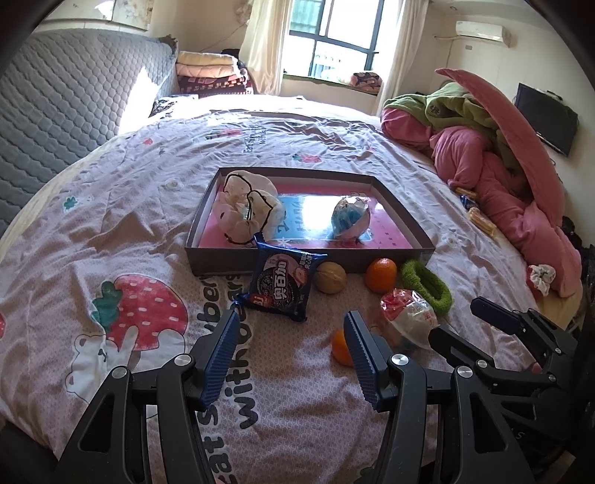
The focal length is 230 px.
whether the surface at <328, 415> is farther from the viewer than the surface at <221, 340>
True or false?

True.

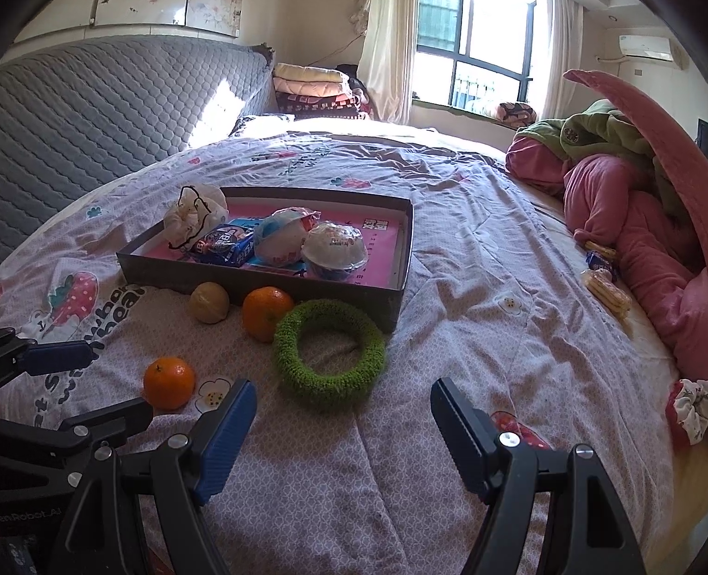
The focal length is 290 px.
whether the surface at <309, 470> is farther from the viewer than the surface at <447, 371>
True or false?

False.

